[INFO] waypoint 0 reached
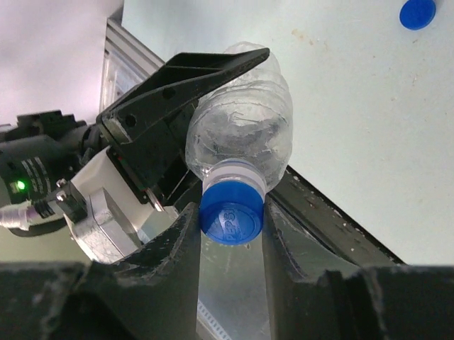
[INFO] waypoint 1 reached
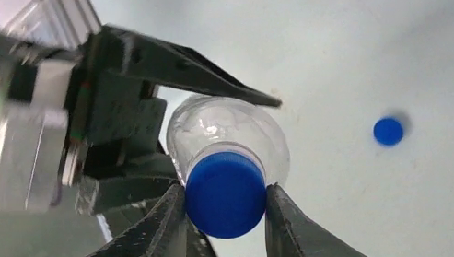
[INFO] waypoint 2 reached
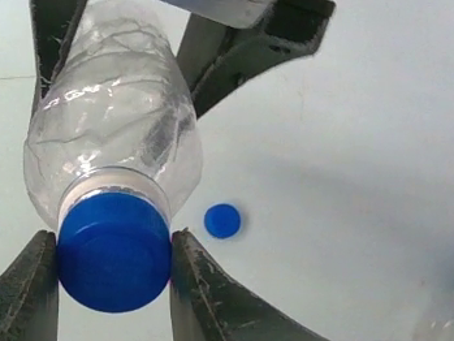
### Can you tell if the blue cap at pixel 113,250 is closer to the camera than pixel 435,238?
yes

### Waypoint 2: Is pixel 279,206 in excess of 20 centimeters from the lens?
yes

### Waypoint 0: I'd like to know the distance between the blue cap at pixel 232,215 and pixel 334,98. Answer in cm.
It comes to 30.9 centimeters.

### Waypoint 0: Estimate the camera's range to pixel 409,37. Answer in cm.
Pixel 409,37 sits about 31.4 centimeters away.

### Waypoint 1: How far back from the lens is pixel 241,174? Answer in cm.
13.6 centimeters.

